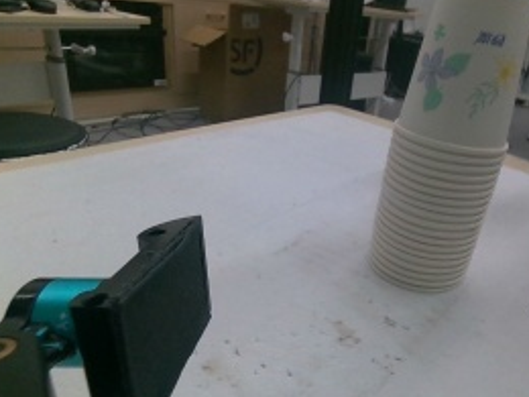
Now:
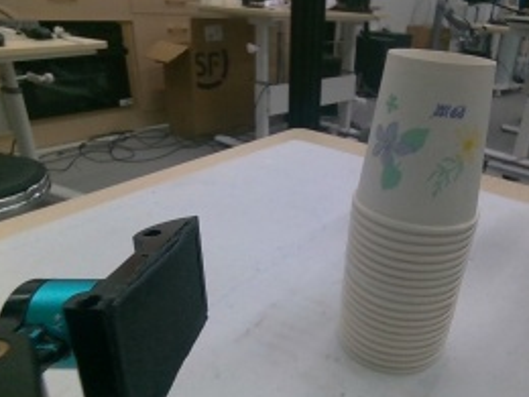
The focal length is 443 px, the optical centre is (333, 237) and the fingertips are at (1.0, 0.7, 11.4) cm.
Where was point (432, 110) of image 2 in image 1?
[476, 37]
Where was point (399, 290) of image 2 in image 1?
[430, 207]
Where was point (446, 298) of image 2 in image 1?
[473, 220]
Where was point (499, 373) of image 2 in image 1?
[514, 302]
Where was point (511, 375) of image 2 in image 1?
[525, 304]
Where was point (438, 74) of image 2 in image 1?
[483, 3]
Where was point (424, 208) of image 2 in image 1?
[460, 129]
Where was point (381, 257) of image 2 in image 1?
[417, 175]
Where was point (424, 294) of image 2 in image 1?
[453, 213]
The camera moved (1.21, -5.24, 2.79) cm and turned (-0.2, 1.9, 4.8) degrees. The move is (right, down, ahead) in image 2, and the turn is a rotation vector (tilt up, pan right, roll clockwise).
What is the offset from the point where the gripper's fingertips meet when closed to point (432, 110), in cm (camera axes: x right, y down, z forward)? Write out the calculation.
In image 1: (476, 37)
Lens distortion: small
Without the rotation = (476, 37) rotated by (0.2, -1.9, -4.8) degrees = (443, 26)
Shift in y = 26 - 110 = -84 px
Pixels from centre = 26 - 237 = -211 px
Depth = (focal length × move down - pixels from centre × move ahead) / shift = (443 × (-5.24) - (-211) × 2.79) / (-84) = (-2321.32 - (-588.69)) / (-84) = -1732.63 / (-84) = 20.6 cm
Right of the camera = (x - centre x) × depth / focal length = (432 - 333) × 20.6 / 443 = 4.6 cm
Down from the camera = (y - centre y) × depth / focal length = (110 - 237) × 20.6 / 443 = -5.9 cm
Offset = (right, down, depth) - fingertips = (4.6, -5.9, 20.6) - (1.0, 0.7, 11.4) = (3.6, -6.6, 9.2) cm
Between the fingers? no
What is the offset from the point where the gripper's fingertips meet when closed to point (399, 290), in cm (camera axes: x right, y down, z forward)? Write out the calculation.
In image 1: (430, 207)
Lens distortion: small
Without the rotation = (430, 207) rotated by (0.2, -1.9, -4.8) degrees = (412, 198)
Shift in y = 198 - 290 = -92 px
Pixels from centre = 198 - 237 = -39 px
Depth = (focal length × move down - pixels from centre × move ahead) / shift = (443 × (-5.24) - (-39) × 2.79) / (-92) = (-2321.32 - (-108.81)) / (-92) = -2212.51 / (-92) = 24.0 cm
Right of the camera = (x - centre x) × depth / focal length = (399 - 333) × 24.0 / 443 = 3.6 cm
Down from the camera = (y - centre y) × depth / focal length = (290 - 237) × 24.0 / 443 = 2.9 cm
Offset = (right, down, depth) - fingertips = (3.6, 2.9, 24.0) - (1.0, 0.7, 11.4) = (2.6, 2.2, 12.6) cm
Between the fingers? no
